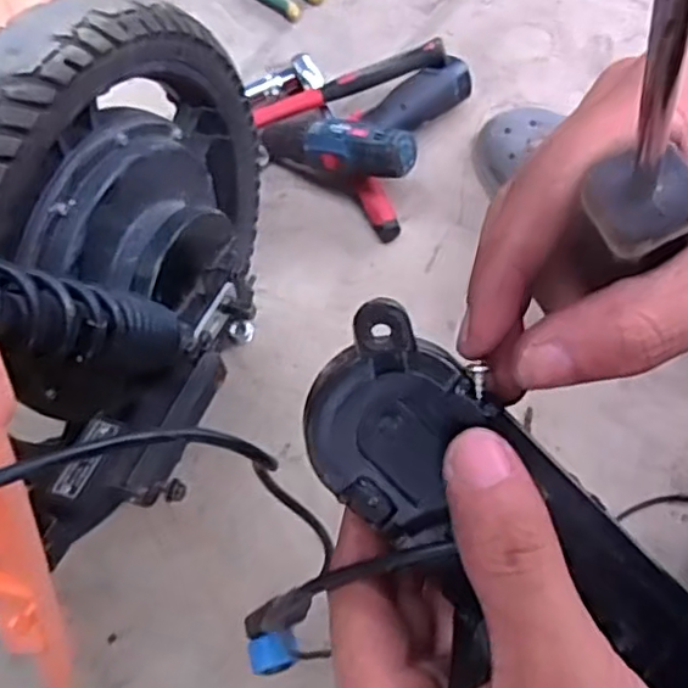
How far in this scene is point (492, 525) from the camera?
16.7cm

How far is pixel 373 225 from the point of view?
770mm

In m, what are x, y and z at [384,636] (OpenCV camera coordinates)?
(0.010, 0.073, 0.188)

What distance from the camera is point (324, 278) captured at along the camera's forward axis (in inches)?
30.22

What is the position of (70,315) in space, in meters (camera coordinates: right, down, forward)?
(-0.126, -0.013, 0.349)

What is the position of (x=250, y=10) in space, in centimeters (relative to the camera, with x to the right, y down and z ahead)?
(-11.3, -40.4, 89.8)

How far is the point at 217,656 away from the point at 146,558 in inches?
4.25

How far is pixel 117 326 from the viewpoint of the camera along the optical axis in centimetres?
38.5

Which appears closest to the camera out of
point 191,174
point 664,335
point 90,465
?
point 664,335

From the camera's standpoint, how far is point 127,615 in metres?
0.680

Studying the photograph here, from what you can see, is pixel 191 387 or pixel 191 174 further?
pixel 191 174

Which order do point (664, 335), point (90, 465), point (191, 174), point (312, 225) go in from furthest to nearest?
point (312, 225), point (191, 174), point (90, 465), point (664, 335)

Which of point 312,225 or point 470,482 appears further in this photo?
point 312,225

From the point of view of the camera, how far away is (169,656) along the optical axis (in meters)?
0.663

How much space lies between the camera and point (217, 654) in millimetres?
652

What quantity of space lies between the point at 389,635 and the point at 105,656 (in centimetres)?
56.9

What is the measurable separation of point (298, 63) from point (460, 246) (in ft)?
0.919

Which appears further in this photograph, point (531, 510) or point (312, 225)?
point (312, 225)

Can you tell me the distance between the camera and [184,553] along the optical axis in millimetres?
682

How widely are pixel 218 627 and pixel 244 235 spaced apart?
0.353 m

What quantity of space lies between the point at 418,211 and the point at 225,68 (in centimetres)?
27.4

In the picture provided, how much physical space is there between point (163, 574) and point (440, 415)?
56.4 cm

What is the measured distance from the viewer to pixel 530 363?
0.577 feet
